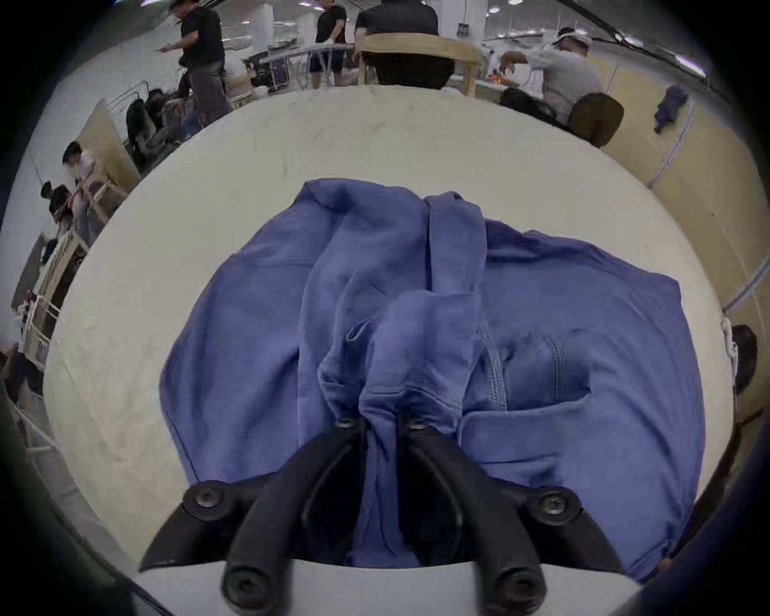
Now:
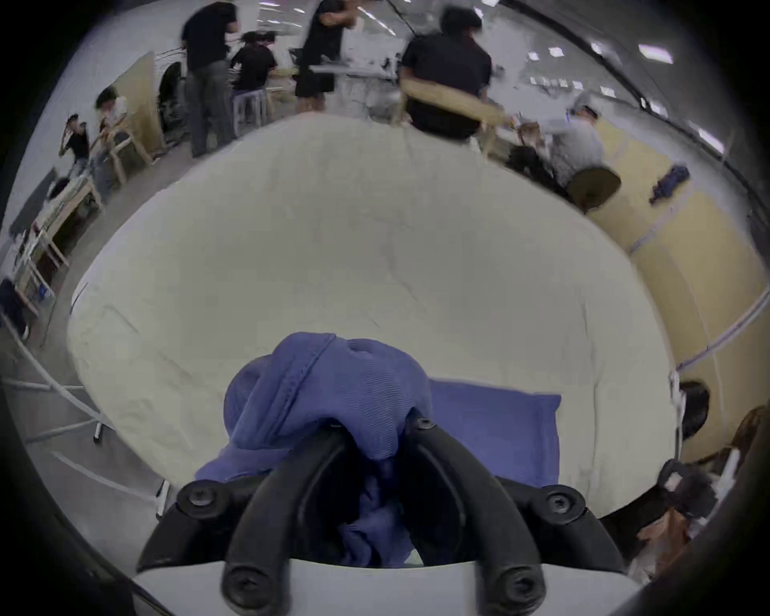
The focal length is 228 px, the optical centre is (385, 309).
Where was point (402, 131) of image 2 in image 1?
[369, 88]
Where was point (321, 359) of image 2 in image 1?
moved
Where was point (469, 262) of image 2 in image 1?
[501, 189]
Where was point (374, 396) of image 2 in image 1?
moved
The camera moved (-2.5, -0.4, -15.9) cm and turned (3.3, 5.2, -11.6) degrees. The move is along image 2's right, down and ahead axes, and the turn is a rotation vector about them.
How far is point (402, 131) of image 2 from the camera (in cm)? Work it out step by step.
In image 1: (369, 88)
Lens distortion: too large to triangulate
Depth by eye ≈ 73.2 cm
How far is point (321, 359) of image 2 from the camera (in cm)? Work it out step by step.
In image 1: it moved, so can't triangulate
Depth by eye ≈ 9.4 cm
